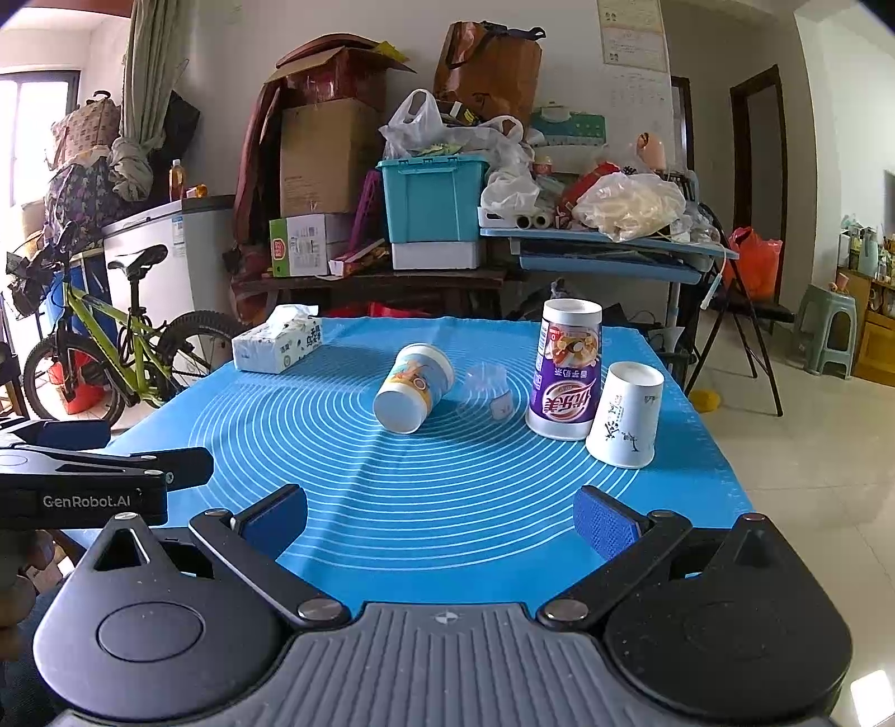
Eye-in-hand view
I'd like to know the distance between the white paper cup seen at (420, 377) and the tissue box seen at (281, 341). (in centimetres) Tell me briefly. 25.9 centimetres
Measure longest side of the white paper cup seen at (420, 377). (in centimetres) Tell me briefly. Around 9.8 centimetres, longest side.
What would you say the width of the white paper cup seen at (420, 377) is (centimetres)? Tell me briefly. Around 5.5 centimetres, I'd say.
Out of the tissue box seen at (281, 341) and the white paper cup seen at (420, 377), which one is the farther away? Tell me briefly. The tissue box is further away.
